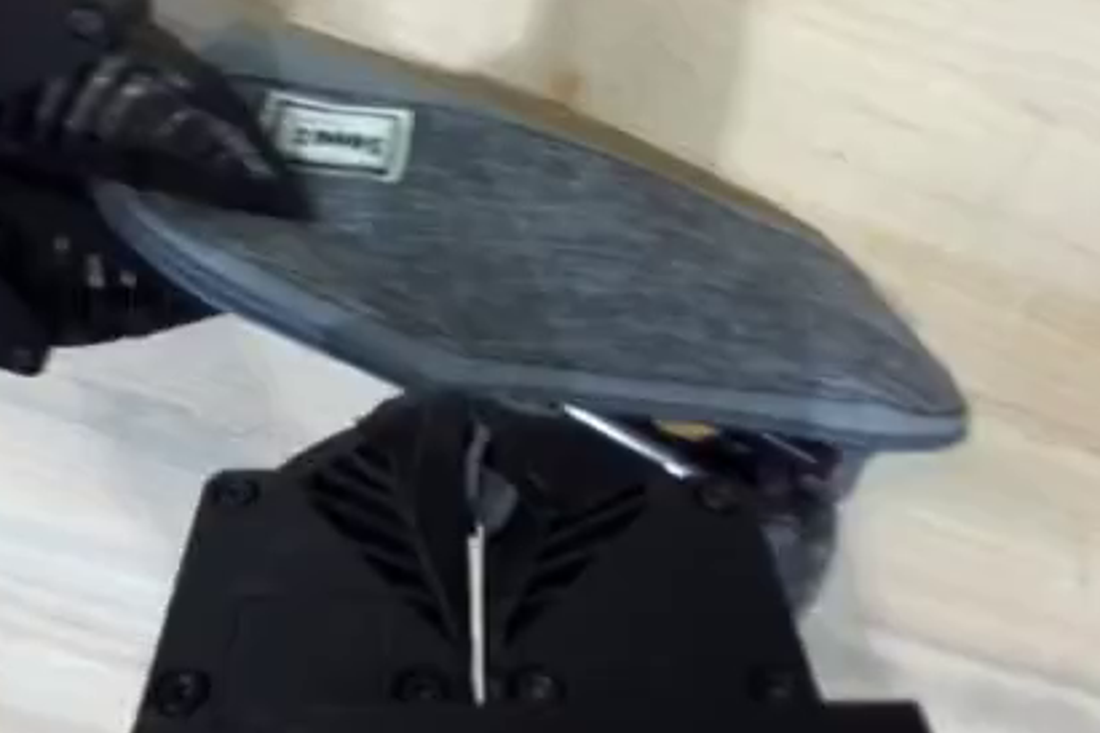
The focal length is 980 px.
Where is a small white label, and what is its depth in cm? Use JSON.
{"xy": [346, 140], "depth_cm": 24.8}
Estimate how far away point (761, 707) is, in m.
0.11
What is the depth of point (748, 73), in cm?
28.5
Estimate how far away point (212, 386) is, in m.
0.33
